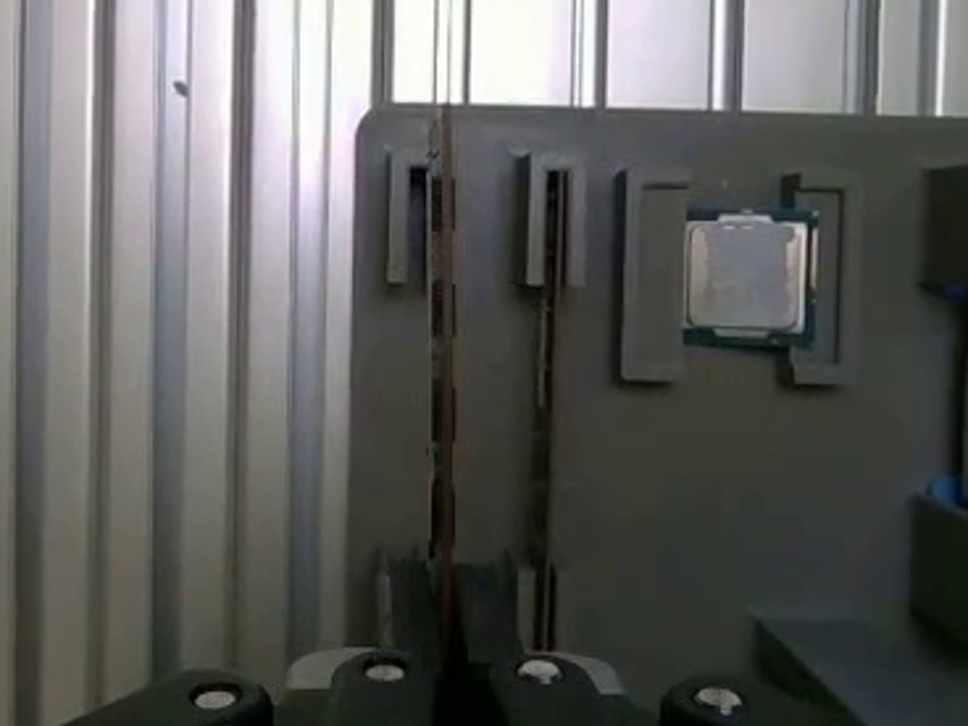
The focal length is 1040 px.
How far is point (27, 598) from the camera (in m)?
0.299
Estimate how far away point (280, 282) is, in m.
0.296
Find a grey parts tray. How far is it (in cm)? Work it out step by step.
Position in the image: (727, 485)
Opposite edges: (758, 611), (769, 117)
Apparent size = √((769 − 758)² + (611 − 117)²) = 494 px
True size ≈ 13.9 cm
Distance from the camera = focal length × true size ÷ apparent size = 1040 × 13.9 ÷ 494 = 29.3 cm
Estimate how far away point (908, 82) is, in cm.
29.4
